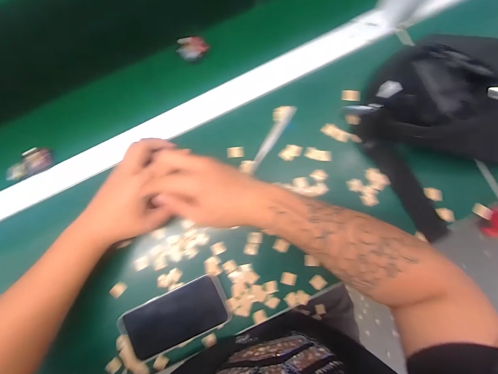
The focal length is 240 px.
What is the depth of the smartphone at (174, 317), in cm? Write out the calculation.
Opposite edges: (121, 334), (222, 288)
Actual size across the view ≈ 15.5 cm
Size in the image = √((222 - 121)² + (334 - 288)²) = 111 px
Depth = focal length · actual size / size in the image = 240 · 15.5 / 111 = 33.5 cm
